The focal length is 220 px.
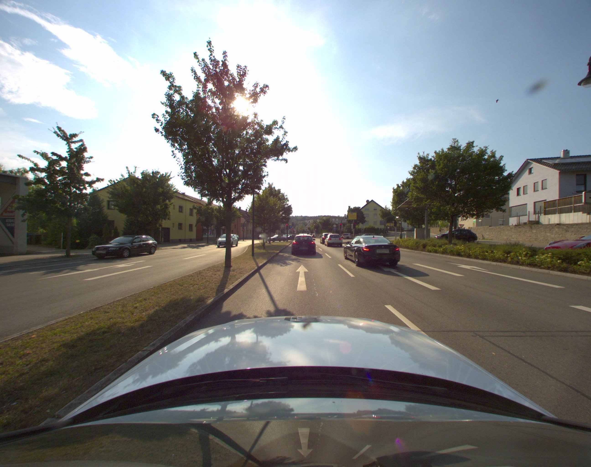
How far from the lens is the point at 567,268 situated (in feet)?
25.0

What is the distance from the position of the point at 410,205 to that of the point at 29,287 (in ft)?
84.1

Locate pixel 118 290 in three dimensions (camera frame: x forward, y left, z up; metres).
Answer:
(5.84, 4.79, -1.52)

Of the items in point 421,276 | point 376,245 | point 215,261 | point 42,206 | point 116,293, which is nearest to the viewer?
point 116,293

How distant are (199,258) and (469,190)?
17.3 metres

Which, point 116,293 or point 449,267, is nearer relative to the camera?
point 116,293

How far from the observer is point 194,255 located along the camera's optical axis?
16011 mm

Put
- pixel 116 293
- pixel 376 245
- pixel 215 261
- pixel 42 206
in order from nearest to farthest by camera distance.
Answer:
pixel 116 293
pixel 376 245
pixel 215 261
pixel 42 206

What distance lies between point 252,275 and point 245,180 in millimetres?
3516

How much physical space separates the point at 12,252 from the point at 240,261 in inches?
672

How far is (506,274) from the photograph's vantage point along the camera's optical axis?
7.73 metres

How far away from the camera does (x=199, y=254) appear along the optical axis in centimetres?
1680

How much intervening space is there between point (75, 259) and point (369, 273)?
57.8 ft

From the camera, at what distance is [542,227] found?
2520 cm

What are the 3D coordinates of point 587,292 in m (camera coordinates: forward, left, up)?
(5.31, -6.92, -1.44)

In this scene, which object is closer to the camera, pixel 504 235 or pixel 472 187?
pixel 472 187

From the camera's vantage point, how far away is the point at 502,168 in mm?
15355

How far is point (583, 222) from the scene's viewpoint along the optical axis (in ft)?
67.8

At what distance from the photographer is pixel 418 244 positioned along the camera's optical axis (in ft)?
61.1

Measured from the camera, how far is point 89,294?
559 centimetres

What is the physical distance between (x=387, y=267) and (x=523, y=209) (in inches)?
1627

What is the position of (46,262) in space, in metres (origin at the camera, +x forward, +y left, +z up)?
(12.33, 14.10, -1.68)

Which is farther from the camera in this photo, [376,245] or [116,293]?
[376,245]
